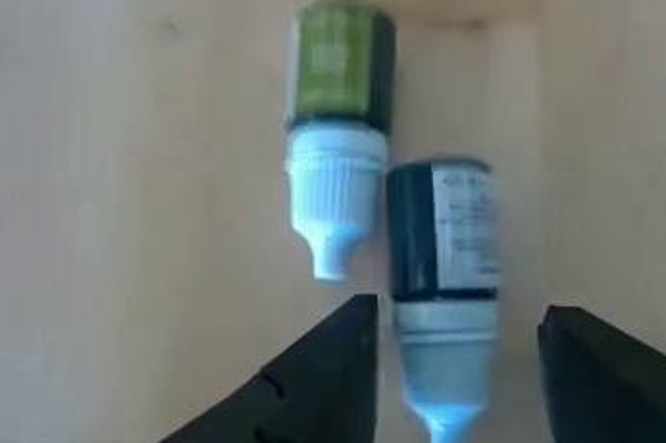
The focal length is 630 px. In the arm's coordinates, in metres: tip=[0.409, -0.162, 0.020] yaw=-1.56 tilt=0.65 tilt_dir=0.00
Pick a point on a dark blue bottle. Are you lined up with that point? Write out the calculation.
Dark blue bottle: at (439, 259)
Where the gripper would land if lowered vertically: (463, 324)
Offset right in the image ≈ -0.005 m
Offset up in the image ≈ 0.011 m
Image right, in the arm's axes = (cos(yaw), sin(yaw)) = (cos(-1.56), sin(-1.56)) = (0.011, -1.000)
Image up, in the arm's axes = (-sin(yaw), cos(yaw)) = (1.000, 0.011)
Move = offset right * image right + offset up * image up = -0.005 * (0.011, -1.000) + 0.011 * (1.000, 0.011) = (0.011, 0.005) m
Goal = tip + move = (0.409, -0.162) + (0.011, 0.005) = (0.420, -0.157) m
Length of the move = sqrt(0.011^2 + 0.005^2) = 0.012 m
Lined up (within 0.02 m)? 0.012 < 0.02, so yes
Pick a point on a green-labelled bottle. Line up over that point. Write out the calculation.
Green-labelled bottle: at (335, 85)
Where the gripper would land if lowered vertically: (463, 324)
Offset right in the image ≈ -0.024 m
Offset up in the image ≈ 0.043 m
Image right, in the arm's axes = (cos(yaw), sin(yaw)) = (cos(-1.56), sin(-1.56)) = (0.011, -1.000)
Image up, in the arm's axes = (-sin(yaw), cos(yaw)) = (1.000, 0.011)
Move = offset right * image right + offset up * image up = -0.024 * (0.011, -1.000) + 0.043 * (1.000, 0.011) = (0.043, 0.024) m
Goal = tip + move = (0.409, -0.162) + (0.043, 0.024) = (0.452, -0.138) m
Length of the move = sqrt(0.043^2 + 0.024^2) = 0.049 m
Lined up before moving (within 0.02 m)? 0.049 >= 0.02, so no
